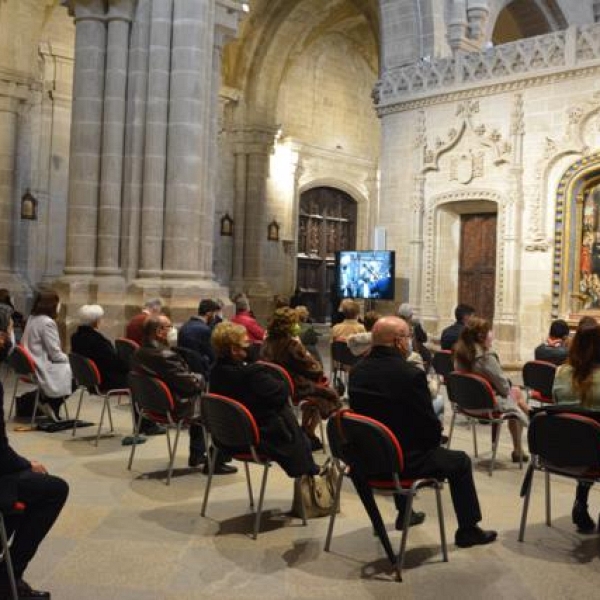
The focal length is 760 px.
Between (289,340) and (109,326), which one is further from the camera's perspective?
(109,326)

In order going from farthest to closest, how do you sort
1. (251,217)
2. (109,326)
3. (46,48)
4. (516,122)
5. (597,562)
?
1. (251,217)
2. (46,48)
3. (516,122)
4. (109,326)
5. (597,562)

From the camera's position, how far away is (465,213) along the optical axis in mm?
14883

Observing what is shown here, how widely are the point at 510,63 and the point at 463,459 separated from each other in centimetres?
1102

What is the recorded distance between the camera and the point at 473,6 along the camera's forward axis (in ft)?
48.6

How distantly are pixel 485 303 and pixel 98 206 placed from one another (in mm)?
7559

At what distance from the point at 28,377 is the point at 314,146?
16.4 meters

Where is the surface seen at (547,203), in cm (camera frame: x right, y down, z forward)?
(430, -168, 1318)

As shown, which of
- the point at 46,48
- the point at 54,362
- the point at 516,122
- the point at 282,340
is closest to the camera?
the point at 282,340

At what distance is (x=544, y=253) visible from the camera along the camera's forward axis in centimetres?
1320

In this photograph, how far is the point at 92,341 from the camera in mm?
7004

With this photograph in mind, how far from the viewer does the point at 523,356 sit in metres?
13.5

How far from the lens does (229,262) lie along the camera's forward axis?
2089cm

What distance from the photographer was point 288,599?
3471 millimetres

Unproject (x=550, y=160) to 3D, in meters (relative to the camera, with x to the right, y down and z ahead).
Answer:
(4.31, -2.40, 13.04)

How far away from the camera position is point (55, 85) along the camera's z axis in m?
17.4

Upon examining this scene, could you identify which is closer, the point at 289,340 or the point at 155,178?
the point at 289,340

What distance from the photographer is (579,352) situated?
14.4 feet

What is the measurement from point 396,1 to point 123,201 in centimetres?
765

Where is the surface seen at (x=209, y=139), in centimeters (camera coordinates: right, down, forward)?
(-138, -245, 1158)

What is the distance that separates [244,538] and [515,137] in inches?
427

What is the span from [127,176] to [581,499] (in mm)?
8449

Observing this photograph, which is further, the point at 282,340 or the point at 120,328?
the point at 120,328
